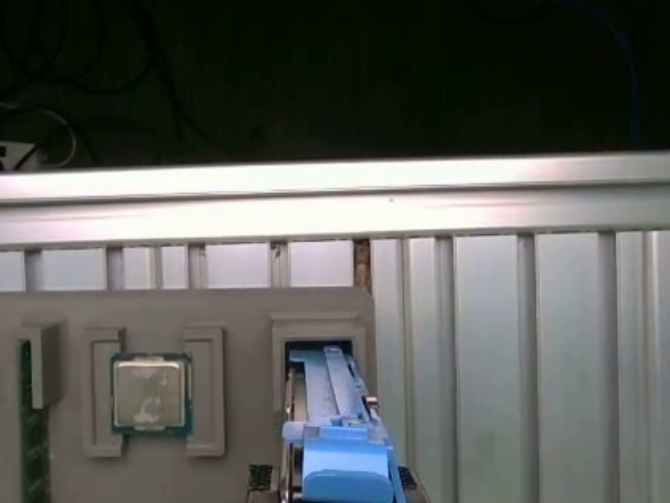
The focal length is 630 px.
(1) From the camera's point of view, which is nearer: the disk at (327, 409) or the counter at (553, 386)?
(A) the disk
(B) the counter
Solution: A
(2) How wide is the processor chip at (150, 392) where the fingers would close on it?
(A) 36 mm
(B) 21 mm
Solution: A
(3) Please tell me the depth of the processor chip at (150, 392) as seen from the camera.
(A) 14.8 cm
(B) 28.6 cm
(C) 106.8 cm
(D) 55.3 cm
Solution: B
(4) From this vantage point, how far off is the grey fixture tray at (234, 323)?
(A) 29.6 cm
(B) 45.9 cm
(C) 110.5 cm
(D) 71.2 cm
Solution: A
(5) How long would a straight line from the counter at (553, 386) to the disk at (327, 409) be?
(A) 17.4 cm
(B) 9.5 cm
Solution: A
